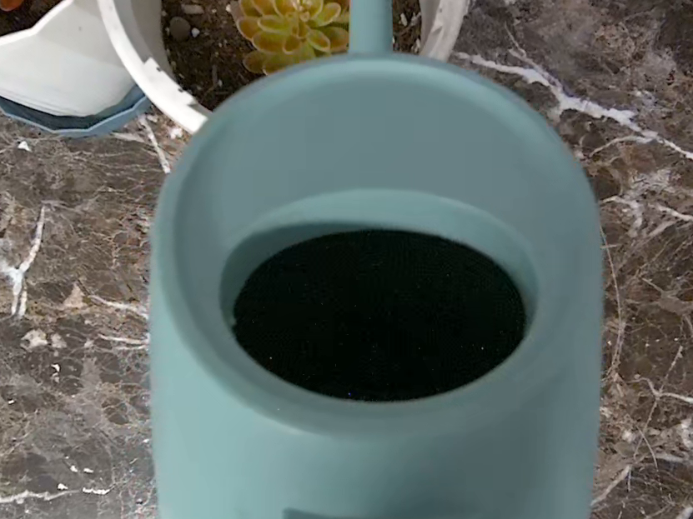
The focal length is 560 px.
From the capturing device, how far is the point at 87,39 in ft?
1.005

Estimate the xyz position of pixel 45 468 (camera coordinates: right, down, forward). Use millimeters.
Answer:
(-199, 131, 376)

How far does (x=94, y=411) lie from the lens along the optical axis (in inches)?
14.96

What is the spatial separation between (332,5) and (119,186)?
19.6 centimetres

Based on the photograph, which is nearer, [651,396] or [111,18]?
[111,18]

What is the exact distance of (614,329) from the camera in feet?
1.280

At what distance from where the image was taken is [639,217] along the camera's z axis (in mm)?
400

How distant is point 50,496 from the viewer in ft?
1.225

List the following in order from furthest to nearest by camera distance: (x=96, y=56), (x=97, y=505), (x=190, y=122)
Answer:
(x=97, y=505) → (x=96, y=56) → (x=190, y=122)

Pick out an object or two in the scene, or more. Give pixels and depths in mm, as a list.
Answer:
- plant [293,13]: 290 mm

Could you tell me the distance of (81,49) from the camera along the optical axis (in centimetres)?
30.8

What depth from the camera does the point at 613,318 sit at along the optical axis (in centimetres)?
39.1

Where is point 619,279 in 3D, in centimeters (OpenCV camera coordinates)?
(19.8, 1.5, 39.4)

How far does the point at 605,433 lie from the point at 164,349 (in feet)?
1.241

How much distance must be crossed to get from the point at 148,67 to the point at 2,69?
0.298ft

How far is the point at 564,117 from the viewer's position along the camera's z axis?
1.338ft

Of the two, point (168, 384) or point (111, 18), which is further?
point (111, 18)
